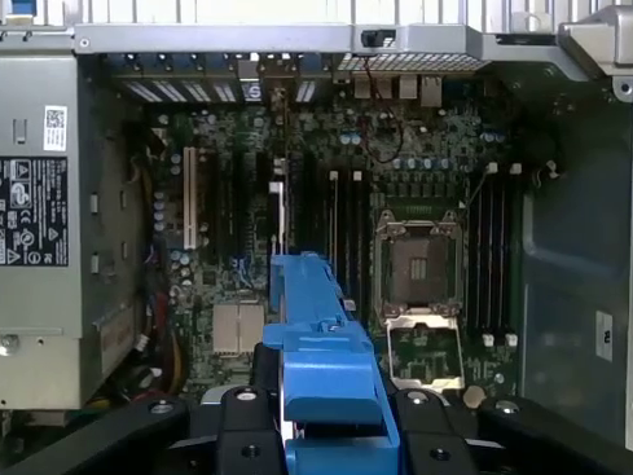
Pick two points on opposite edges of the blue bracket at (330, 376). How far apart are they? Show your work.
True span: about 2.2 cm
Opposite edges: (282, 386), (377, 367)
Span in pixels = sqrt((377 - 282)^2 + (386 - 367)^2) = 97 px
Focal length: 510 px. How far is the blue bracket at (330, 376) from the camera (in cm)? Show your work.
Distance = focal length * true span / span in pixels = 510 * 2.2 / 97 = 11.6 cm
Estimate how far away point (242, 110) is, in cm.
44.5
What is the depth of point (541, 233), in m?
0.427
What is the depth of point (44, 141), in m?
0.296
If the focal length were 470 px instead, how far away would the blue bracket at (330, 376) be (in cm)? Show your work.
Distance = focal length * true span / span in pixels = 470 * 2.2 / 97 = 10.7 cm
